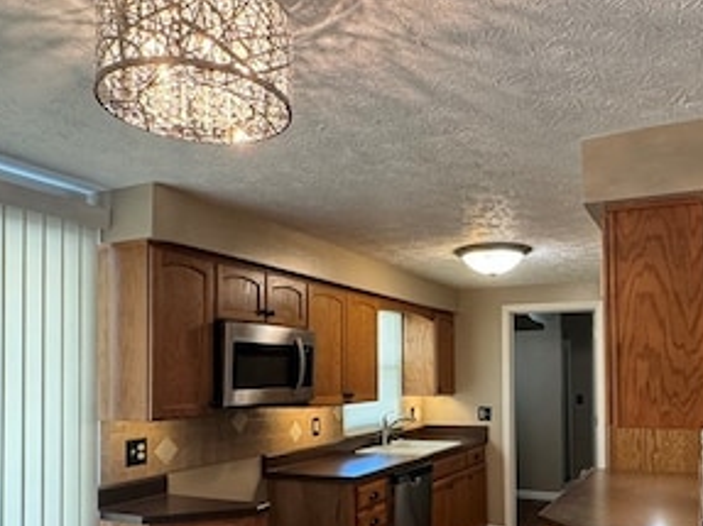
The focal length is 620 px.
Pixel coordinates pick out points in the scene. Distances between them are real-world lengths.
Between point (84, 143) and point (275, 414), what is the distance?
2.12m

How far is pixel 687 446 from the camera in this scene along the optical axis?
3295 millimetres

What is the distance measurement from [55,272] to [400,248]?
210 cm

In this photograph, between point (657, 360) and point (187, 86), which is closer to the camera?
point (187, 86)

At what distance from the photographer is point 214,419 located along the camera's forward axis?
3464 mm

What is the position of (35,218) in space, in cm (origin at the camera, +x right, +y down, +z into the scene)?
(-127, -14, 274)

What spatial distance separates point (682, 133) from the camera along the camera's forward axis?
2055 millimetres

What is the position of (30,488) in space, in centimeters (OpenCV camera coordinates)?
(-128, 94, 253)

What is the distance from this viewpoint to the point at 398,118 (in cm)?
212

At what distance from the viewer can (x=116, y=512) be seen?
2.72 meters

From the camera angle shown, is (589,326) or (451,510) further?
(589,326)

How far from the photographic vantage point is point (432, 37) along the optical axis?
1631 millimetres

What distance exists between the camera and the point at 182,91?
1332 mm

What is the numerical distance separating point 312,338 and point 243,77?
8.41ft

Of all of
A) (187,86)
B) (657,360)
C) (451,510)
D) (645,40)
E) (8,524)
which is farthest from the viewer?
(451,510)

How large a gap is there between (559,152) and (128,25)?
165 centimetres

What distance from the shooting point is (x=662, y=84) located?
182 cm

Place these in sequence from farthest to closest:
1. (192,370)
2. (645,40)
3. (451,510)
(451,510), (192,370), (645,40)

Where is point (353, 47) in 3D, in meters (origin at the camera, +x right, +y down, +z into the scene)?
(0.02, -0.53, 1.69)

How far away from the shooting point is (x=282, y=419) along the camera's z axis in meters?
4.03

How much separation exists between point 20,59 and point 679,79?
1803 mm

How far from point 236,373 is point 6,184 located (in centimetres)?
126
